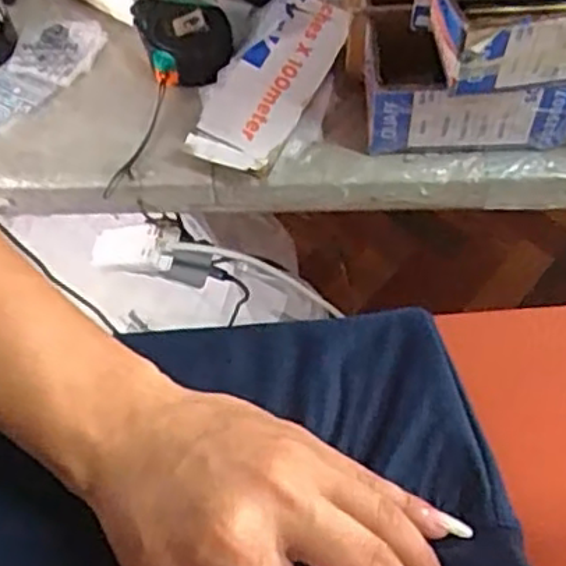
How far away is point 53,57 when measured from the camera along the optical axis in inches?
26.65

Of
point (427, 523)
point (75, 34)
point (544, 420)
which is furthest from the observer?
point (75, 34)

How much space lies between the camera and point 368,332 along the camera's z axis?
0.387 m

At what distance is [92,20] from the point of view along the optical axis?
69.8 cm

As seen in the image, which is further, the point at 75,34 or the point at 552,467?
the point at 75,34

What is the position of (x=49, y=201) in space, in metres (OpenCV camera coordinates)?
(-0.179, -0.064, 0.625)

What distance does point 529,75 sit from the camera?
1.671 feet

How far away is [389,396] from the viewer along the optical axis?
0.370 m

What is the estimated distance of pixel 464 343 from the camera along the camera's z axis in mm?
390

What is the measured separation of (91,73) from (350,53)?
0.729ft

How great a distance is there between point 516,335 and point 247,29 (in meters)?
0.396

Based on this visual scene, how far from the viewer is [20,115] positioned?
65.1 centimetres

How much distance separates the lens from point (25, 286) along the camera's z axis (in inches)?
13.06

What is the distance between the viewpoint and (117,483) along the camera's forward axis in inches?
12.30

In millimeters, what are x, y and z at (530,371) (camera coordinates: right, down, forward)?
(123, 44, 376)

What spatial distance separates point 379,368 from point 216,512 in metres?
0.123

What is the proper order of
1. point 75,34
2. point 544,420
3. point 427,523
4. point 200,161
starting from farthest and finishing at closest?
point 75,34, point 200,161, point 544,420, point 427,523

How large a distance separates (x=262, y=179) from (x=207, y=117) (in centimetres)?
7.2

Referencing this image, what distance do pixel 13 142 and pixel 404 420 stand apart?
0.420 m

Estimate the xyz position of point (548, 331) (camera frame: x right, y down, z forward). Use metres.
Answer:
(0.133, 0.024, 0.380)

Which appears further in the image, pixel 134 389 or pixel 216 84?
pixel 216 84

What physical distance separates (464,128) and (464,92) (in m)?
0.046

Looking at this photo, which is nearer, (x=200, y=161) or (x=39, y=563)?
(x=39, y=563)
